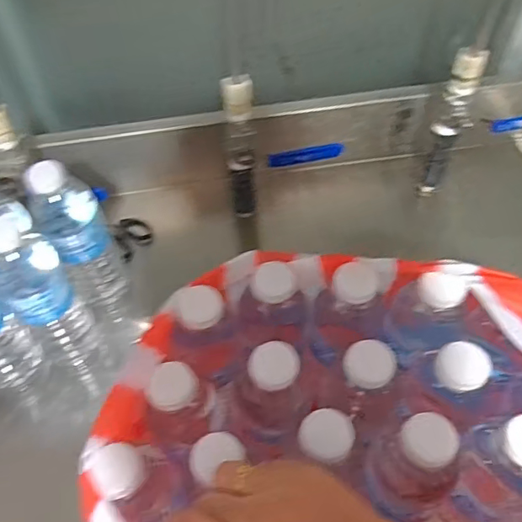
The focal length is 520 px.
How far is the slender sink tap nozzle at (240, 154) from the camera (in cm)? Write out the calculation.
Endpoints: (235, 76), (247, 217)
Actual size ~ 16.8 cm
Size in the image = sqrt((247 - 235)**2 + (217 - 76)**2) = 142 px
Distance = focal length * actual size / size in the image = 520 * 16.8 / 142 = 61.5 cm
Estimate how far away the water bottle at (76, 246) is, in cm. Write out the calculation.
Endpoints: (38, 161), (137, 336)
Actual size ~ 21.6 cm
Size in the image = sqrt((137 - 38)**2 + (336 - 161)**2) = 201 px
Distance = focal length * actual size / size in the image = 520 * 21.6 / 201 = 55.9 cm
